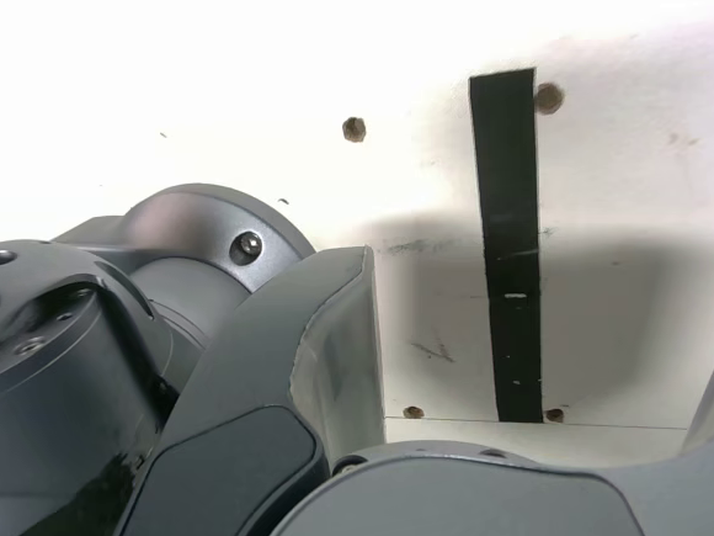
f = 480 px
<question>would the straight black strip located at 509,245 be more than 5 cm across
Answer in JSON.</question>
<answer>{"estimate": false}</answer>
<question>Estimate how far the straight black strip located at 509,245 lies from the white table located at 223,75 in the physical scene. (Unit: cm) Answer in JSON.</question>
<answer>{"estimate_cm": 12.0}</answer>
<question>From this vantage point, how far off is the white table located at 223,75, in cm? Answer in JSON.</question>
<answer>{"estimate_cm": 16.9}</answer>
